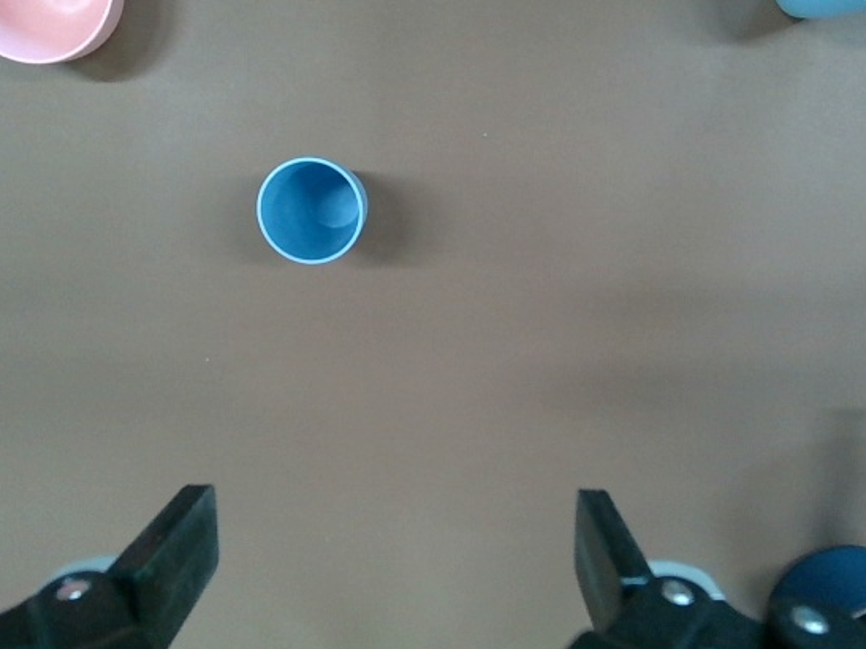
<question>Tell the distance of the fingers tips to the cup near [309, 203].
[1] 165.1 inches [2] 35.7 inches [3] 76.8 inches [4] 16.6 inches</question>
<answer>4</answer>
